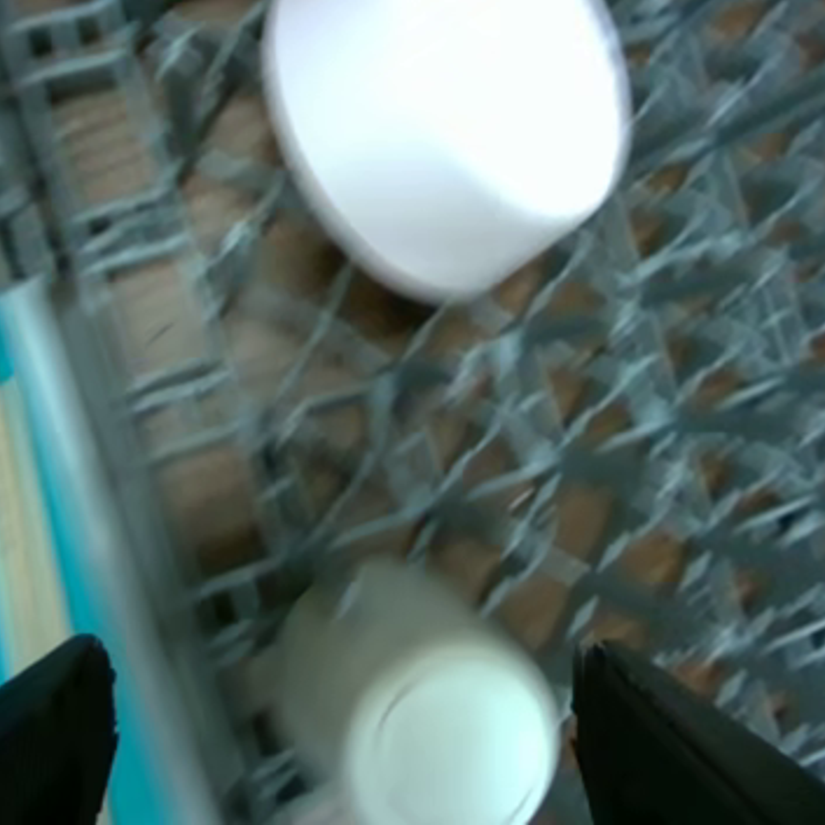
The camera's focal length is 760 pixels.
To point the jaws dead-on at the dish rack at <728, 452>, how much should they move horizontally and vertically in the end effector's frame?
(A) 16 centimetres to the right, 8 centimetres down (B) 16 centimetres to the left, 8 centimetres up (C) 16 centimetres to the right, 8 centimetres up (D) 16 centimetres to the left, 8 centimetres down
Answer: A
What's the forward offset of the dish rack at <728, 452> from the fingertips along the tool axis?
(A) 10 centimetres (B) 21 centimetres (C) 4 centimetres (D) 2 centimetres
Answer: B
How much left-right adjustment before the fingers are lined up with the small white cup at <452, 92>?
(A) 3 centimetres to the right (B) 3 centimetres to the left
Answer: A
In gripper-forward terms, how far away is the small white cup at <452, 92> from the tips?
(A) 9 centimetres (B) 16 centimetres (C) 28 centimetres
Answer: B
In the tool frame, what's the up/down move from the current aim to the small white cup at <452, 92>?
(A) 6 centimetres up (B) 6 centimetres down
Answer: A
